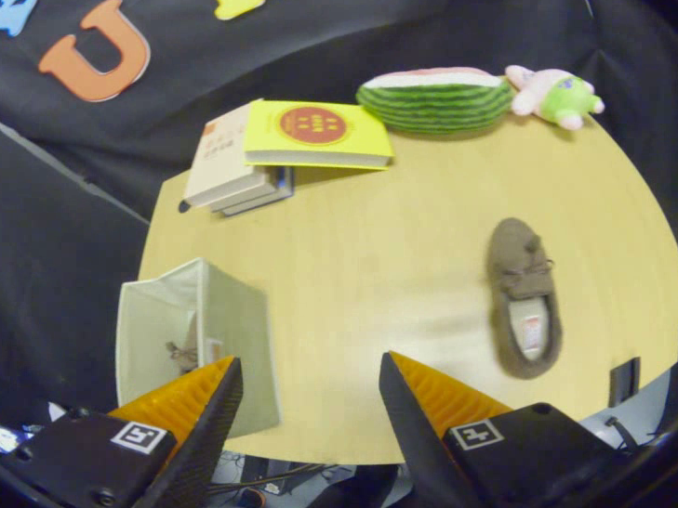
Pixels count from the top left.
(1) Which is nearer to the camera, would you say: the point at (244, 80) or the point at (434, 248)?
Solution: the point at (434, 248)
(2) The point at (495, 199) — depth?
Solution: 44.3 centimetres
(3) Which is the closer of the two, the point at (326, 409) or the point at (330, 329)?
Solution: the point at (326, 409)
(4) Which is at less depth: the point at (278, 172) or the point at (418, 387)?
Solution: the point at (418, 387)
(5) How far is the point at (326, 409) from the point at (244, 80)?
Solution: 78.6 centimetres
(6) Estimate the real-world distance between the point at (495, 199) and the point at (434, 248).
Solution: 14.7 centimetres
